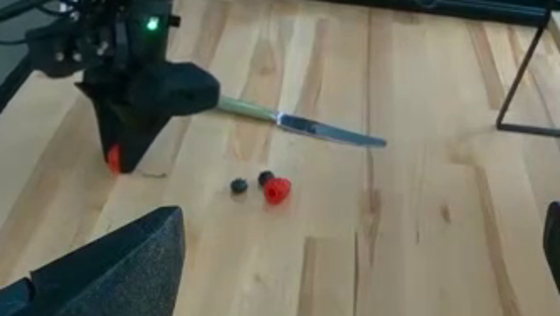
Ranking the spot at pixel 286,266 and the spot at pixel 335,59 by depth, the farther comes out as the spot at pixel 335,59.
Seen from the camera, the spot at pixel 375,305 lies at a depth of 43.1 cm.
The depth of the spot at pixel 145,303 is 9.1 cm.
Seen from the camera, the spot at pixel 165,263 lies at a depth of 9.8 cm.
The estimated depth of the spot at pixel 221,221 from the camera is 48.6 cm.
The segment joining the spot at pixel 10,269 and the spot at pixel 375,305 has a length of 28.6 cm.
